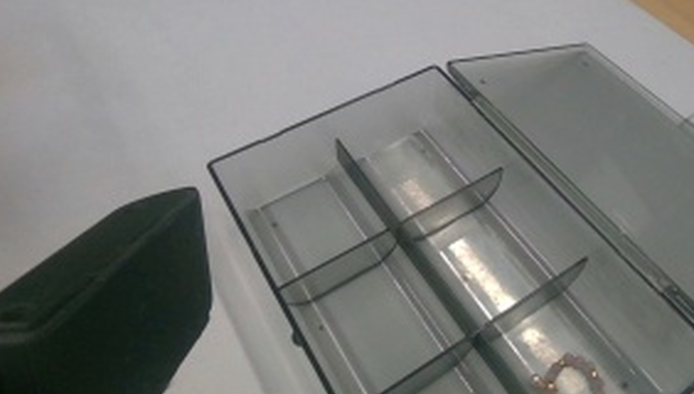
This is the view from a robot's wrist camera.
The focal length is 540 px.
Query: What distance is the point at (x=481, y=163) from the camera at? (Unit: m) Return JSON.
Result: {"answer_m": 0.271}
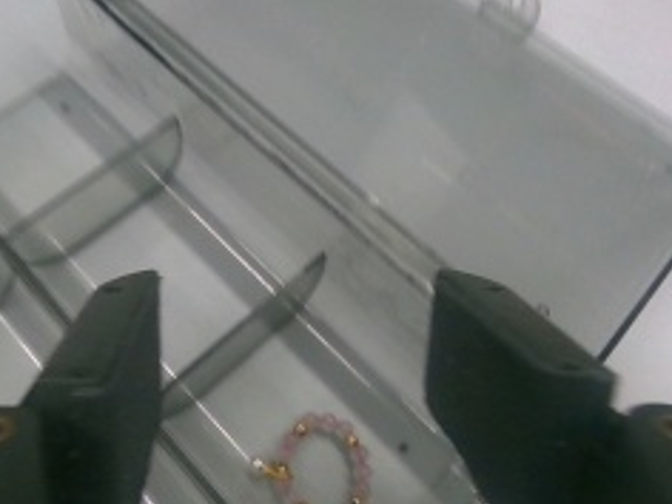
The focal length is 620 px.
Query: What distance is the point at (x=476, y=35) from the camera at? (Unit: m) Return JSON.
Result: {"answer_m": 0.235}
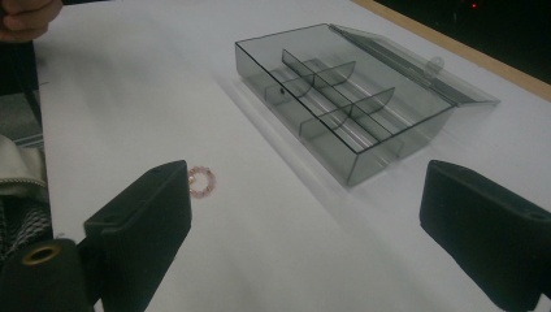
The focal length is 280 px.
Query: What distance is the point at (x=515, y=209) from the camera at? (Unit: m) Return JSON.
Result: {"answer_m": 0.064}
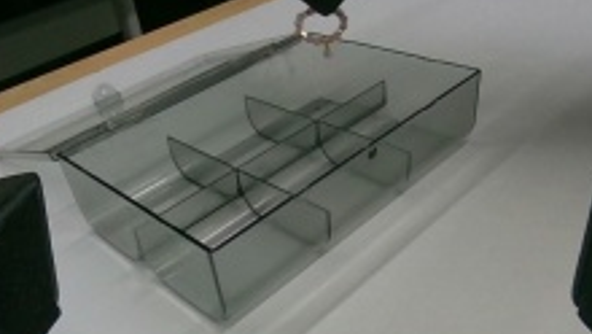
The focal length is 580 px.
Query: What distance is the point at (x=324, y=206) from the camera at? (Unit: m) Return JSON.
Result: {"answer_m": 0.248}
